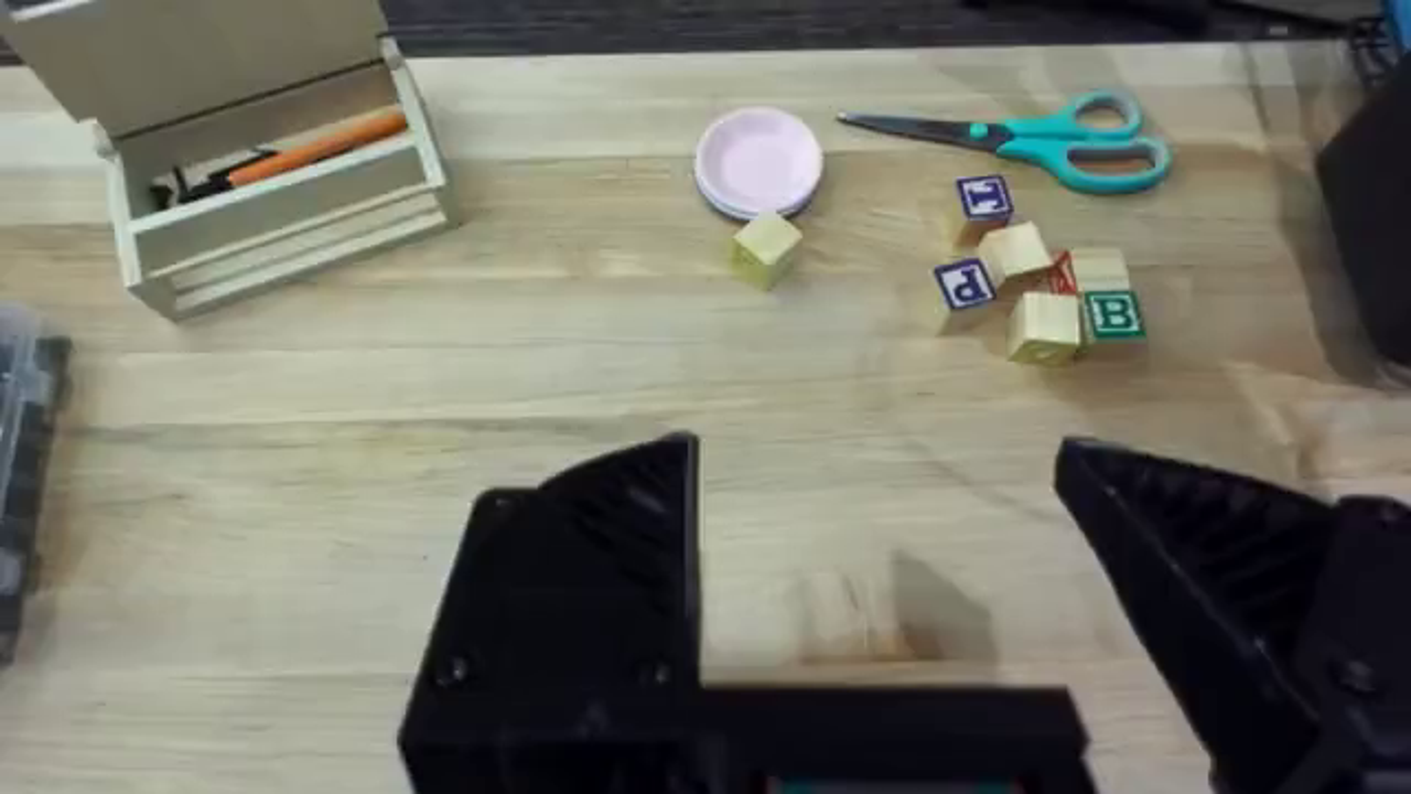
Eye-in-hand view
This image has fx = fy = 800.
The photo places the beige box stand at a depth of 19.1 inches.
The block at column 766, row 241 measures 1.4 inches across.
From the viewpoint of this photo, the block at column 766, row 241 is 18.6 inches away.
